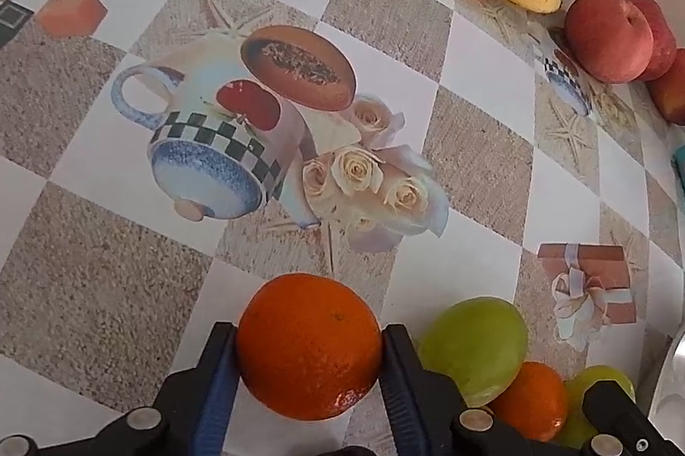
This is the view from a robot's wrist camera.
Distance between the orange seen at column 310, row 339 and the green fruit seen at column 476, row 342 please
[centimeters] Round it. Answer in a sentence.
Measured in 3D, the distance from the orange seen at column 310, row 339 to the green fruit seen at column 476, row 342 is 7 centimeters.
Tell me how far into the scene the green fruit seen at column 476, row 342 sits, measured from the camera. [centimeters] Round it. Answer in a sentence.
Looking through the camera, the green fruit seen at column 476, row 342 is about 14 centimeters away.
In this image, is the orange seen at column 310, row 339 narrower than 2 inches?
Yep.
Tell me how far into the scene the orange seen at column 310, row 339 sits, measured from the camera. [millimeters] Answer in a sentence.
The estimated depth of the orange seen at column 310, row 339 from the camera is 101 millimeters.
